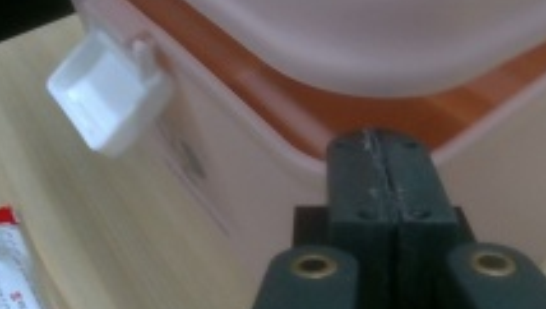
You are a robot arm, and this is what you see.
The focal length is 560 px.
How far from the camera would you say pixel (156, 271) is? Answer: 25.9 centimetres.
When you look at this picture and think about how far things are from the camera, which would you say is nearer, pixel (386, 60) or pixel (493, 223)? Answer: Pixel (386, 60).
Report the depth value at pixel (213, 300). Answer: 24.4 centimetres.
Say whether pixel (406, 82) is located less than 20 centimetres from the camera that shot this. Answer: Yes.
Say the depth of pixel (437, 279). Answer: 7.0 centimetres.
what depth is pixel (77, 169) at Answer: 31.3 centimetres.
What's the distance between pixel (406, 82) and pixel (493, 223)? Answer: 9.9 centimetres.
